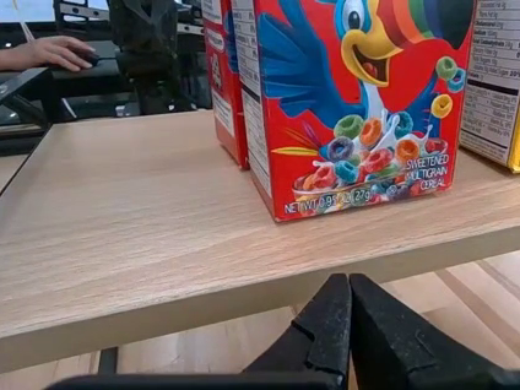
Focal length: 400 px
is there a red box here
yes

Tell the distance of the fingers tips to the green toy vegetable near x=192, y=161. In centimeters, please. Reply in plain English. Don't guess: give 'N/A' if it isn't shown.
N/A

